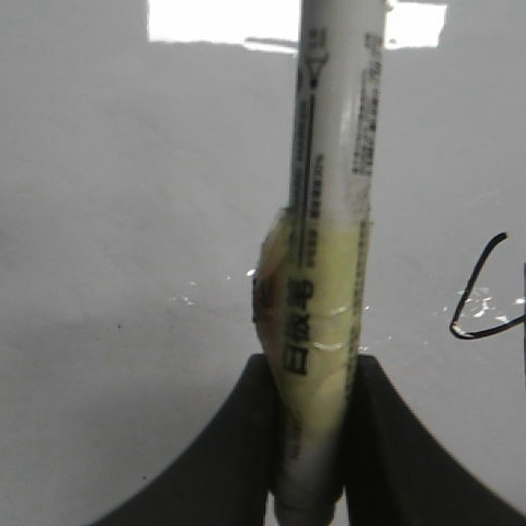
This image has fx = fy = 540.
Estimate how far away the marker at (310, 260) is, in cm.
9.3
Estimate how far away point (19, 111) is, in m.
0.187
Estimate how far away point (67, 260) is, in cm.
18.7
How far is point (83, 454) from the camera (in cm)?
18.1
